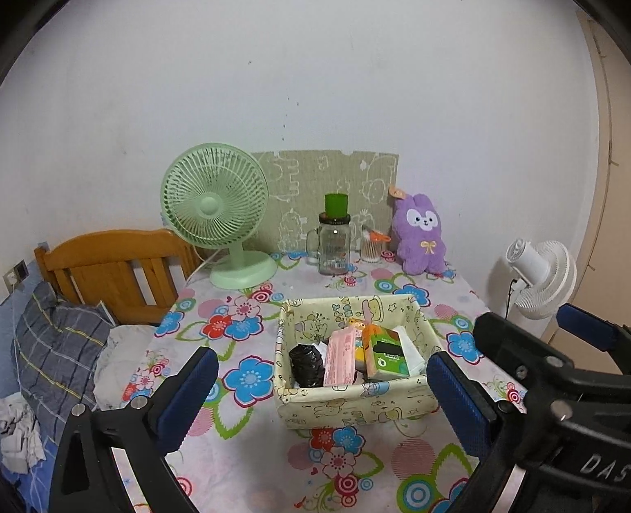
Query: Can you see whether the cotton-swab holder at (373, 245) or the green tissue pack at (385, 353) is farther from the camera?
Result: cotton-swab holder
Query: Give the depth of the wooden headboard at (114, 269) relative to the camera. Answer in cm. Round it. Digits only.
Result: 68
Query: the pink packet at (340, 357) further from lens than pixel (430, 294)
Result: No.
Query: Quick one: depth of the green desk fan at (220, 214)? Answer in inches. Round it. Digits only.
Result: 17
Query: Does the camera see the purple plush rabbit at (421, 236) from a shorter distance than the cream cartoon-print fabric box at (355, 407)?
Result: No.
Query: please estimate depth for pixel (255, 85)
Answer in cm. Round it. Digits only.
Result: 52
